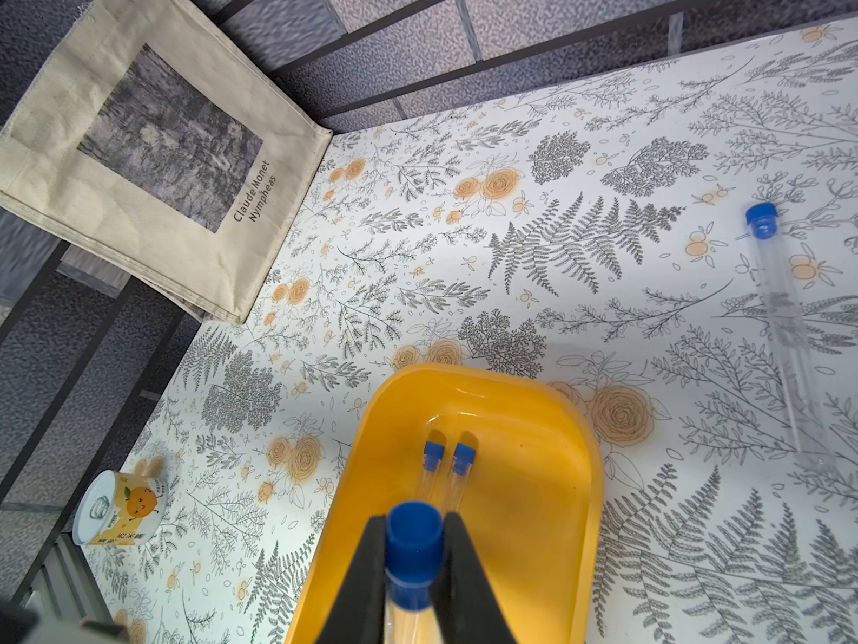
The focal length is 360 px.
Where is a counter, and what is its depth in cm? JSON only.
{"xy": [503, 254], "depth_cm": 35.3}
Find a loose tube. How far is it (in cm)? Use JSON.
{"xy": [785, 314], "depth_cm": 22.6}
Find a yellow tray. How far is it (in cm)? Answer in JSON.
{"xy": [530, 535], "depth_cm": 24.3}
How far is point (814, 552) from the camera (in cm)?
18.1
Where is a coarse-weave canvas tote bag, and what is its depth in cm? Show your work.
Location: (138, 169)
Edges: (99, 256), (223, 34)
Span in the image = √((223 - 99)² + (256 - 34)²) = 254 px
True span ≈ 34.8 cm
Distance = focal length · true span / span in the image = 360 · 34.8 / 254 = 49.3 cm
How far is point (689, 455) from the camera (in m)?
0.222
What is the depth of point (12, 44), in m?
0.453
